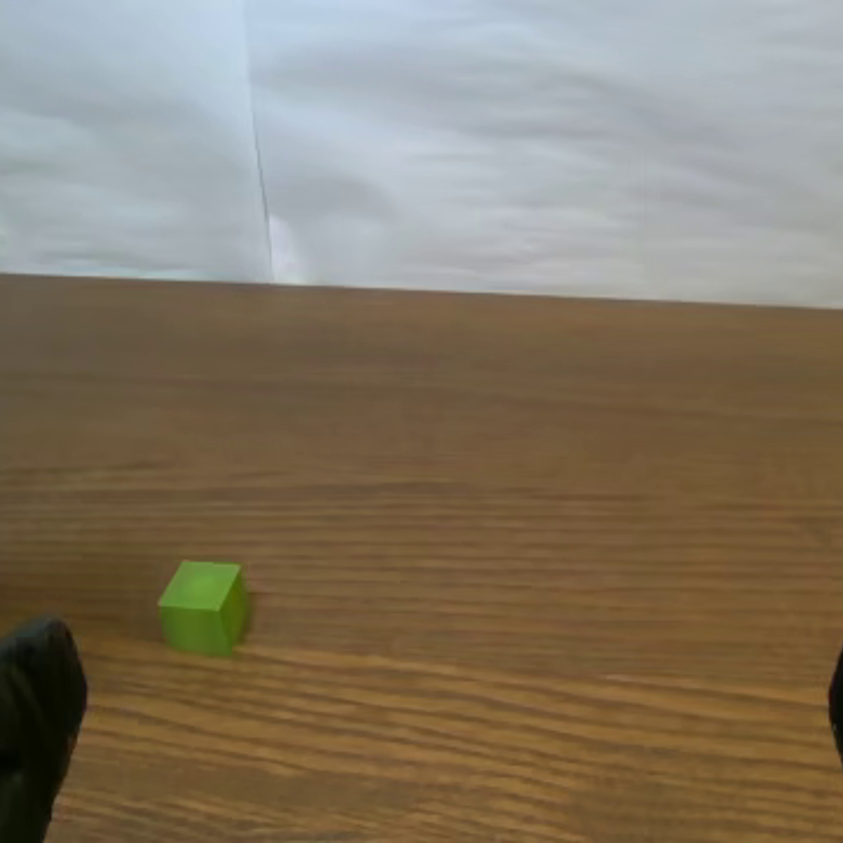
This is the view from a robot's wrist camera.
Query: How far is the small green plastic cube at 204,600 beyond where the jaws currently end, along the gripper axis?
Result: Roughly 0.144 m.
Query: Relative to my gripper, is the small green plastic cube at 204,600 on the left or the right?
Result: Left.
